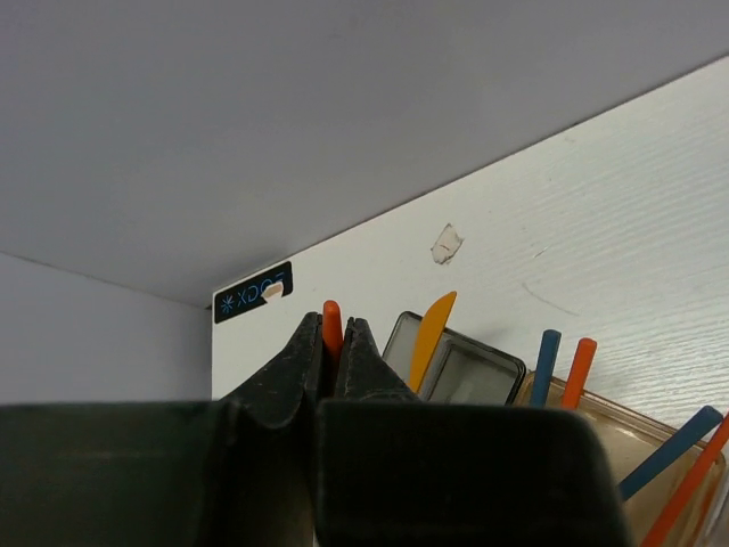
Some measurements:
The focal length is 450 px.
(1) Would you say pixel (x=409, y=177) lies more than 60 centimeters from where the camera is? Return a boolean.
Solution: false
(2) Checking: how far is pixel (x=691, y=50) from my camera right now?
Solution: Pixel (x=691, y=50) has a depth from the camera of 26.3 centimeters.
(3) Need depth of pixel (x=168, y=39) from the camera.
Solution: The estimated depth of pixel (x=168, y=39) from the camera is 22.6 centimeters.
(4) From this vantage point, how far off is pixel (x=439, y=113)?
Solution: In camera coordinates, pixel (x=439, y=113) has a depth of 29.0 centimeters.
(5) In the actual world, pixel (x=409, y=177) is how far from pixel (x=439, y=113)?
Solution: The distance from pixel (x=409, y=177) to pixel (x=439, y=113) is 6.4 centimeters.
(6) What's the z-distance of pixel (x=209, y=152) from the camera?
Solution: As far as I can tell, pixel (x=209, y=152) is 30.0 centimeters from the camera.
